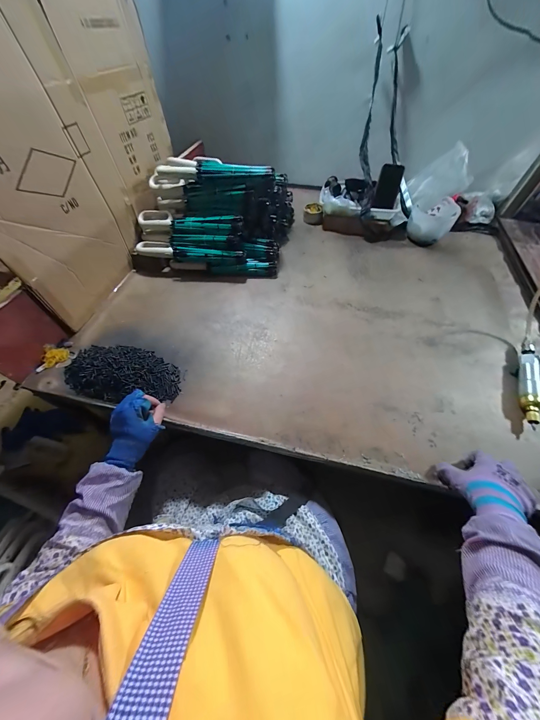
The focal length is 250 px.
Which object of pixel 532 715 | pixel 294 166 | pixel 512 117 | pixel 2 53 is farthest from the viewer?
pixel 294 166

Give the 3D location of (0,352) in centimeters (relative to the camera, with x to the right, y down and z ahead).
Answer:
(-58.4, -1.5, 54.0)

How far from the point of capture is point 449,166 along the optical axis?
90.1 centimetres

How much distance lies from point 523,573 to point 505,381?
0.460 metres

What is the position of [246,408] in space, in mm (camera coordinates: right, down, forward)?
(-52, 107, 556)

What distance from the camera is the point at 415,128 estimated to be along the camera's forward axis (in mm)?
953

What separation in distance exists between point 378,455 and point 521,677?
304mm

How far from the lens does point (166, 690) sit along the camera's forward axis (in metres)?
0.131

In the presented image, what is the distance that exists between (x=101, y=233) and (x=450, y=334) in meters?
1.005

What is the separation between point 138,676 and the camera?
0.441 feet

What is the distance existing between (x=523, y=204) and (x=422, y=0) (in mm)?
730

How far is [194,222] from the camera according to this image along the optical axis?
2.563 feet

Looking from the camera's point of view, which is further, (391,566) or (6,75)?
(391,566)

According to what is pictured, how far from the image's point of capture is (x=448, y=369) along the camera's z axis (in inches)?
23.86

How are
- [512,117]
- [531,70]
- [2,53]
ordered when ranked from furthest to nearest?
[512,117] → [531,70] → [2,53]

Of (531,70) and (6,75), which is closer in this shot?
(6,75)

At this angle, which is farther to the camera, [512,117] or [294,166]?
[294,166]

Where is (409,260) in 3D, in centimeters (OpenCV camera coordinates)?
(46.0, -32.8, 82.0)

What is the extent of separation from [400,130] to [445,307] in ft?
2.464

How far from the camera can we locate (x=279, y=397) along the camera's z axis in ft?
1.862

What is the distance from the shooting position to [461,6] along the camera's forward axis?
73.7 centimetres

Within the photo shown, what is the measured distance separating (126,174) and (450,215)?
107.5 cm

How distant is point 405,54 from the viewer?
828 millimetres
